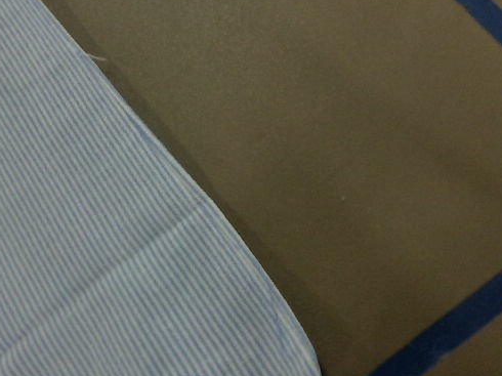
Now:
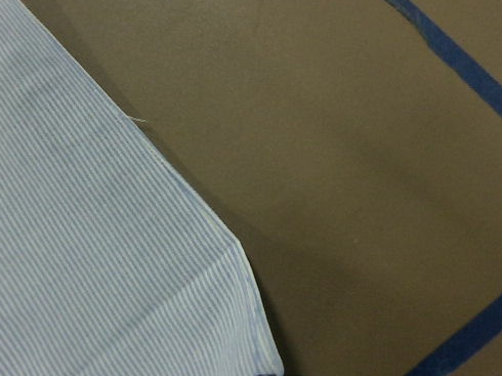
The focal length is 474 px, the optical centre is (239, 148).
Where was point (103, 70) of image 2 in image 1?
[66, 4]
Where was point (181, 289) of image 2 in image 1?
[139, 249]
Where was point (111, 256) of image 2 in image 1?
[61, 211]
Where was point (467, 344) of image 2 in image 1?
[471, 321]
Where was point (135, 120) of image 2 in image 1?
[95, 58]
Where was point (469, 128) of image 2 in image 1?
[480, 72]
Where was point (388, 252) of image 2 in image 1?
[381, 212]
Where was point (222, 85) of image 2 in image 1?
[198, 22]
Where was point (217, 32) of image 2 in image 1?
out of view
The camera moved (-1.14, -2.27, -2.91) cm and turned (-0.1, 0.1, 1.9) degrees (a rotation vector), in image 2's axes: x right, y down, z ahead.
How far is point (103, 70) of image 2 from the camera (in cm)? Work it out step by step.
Same point in image 1: (66, 4)
Lens distortion: small
Corrected for the turn = (66, 4) rotated by (0.1, -0.1, -1.9) degrees = (60, 9)
Shift in y = 9 − 70 = -61 px
Pixels from centre = 9 − 148 = -139 px
Depth = (focal length × move down − pixels from centre × move ahead) / shift = (474 × (-2.27) − (-139) × (-2.91)) / (-61) = (-1075.98 − 404.49) / (-61) = -1480.47 / (-61) = 24.3 cm
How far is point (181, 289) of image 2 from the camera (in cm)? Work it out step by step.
Same point in image 1: (139, 249)
Lens distortion: small
Corrected for the turn = (139, 249) rotated by (0.1, -0.1, -1.9) degrees = (142, 251)
Shift in x = 142 − 181 = -39 px
Pixels from centre = 142 − 239 = -97 px
Depth = (focal length × move right − pixels from centre × move ahead) / shift = (474 × (-1.14) − (-97) × (-2.91)) / (-39) = (-540.36 − 282.27) / (-39) = -822.63 / (-39) = 21.1 cm
